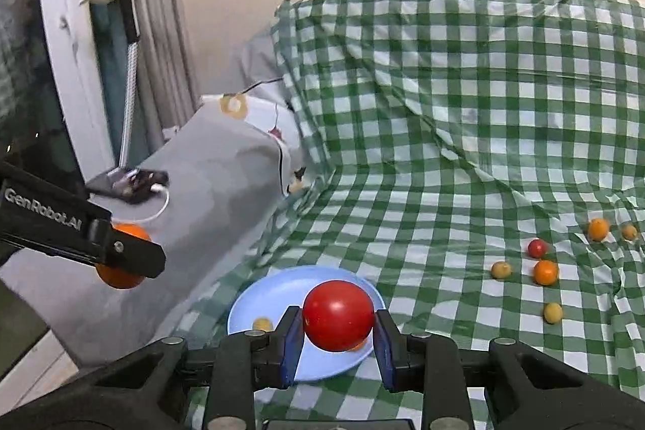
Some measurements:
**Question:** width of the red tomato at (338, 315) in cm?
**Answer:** About 2.5 cm.

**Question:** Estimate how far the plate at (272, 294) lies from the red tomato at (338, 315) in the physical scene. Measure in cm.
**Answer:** About 40.1 cm.

